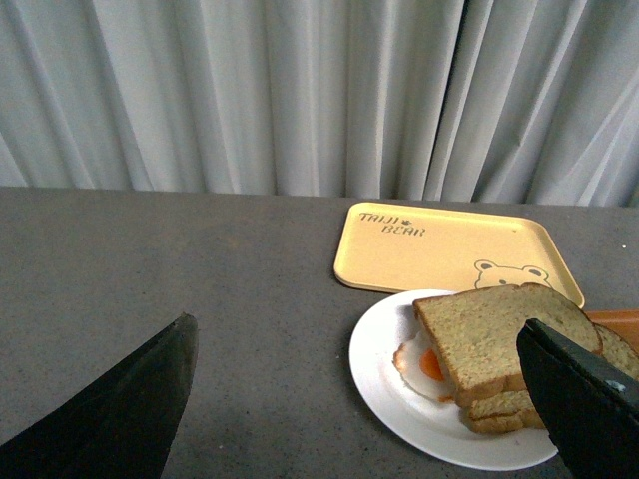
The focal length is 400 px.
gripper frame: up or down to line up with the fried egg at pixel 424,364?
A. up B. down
B. down
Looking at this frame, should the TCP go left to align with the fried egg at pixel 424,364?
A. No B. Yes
A. No
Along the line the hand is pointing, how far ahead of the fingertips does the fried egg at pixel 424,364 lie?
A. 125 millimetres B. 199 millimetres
B. 199 millimetres
